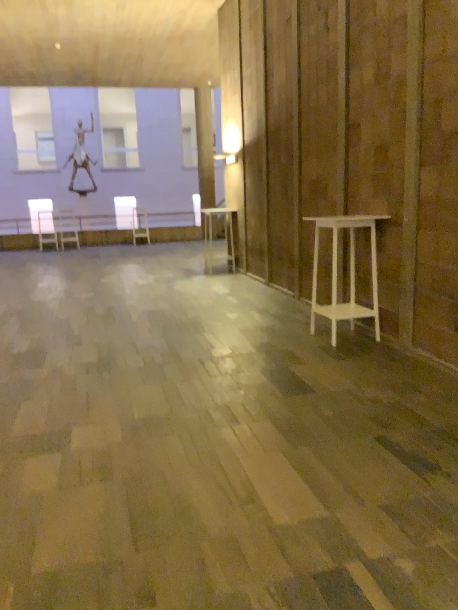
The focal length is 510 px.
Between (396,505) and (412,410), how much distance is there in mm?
1099

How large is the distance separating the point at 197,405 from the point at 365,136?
2991mm

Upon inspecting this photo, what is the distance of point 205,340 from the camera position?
16.2ft

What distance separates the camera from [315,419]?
3.23 meters

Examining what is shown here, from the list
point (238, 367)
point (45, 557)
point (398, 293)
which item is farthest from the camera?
point (398, 293)

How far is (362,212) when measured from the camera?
4953 mm

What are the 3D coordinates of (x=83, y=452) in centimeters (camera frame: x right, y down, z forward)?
(-81, 87, 288)

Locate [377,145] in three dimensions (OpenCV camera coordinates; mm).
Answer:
(1356, -1394, 4656)

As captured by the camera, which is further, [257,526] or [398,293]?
[398,293]

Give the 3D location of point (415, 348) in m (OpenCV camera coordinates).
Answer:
(1.61, 0.43, 4.41)

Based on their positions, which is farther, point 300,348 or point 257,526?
point 300,348

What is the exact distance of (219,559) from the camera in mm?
2012

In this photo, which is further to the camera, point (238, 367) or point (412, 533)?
point (238, 367)

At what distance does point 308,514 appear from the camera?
228 centimetres

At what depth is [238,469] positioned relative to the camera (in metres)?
2.66

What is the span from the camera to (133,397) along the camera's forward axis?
363cm

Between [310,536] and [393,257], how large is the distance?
310 centimetres

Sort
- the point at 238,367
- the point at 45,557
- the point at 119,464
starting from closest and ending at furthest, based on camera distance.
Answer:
the point at 45,557
the point at 119,464
the point at 238,367

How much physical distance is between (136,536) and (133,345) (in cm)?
279

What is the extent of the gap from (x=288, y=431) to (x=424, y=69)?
294 centimetres

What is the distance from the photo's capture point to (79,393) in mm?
3760

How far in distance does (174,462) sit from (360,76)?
3887 millimetres

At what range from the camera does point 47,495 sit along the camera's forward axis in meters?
2.48
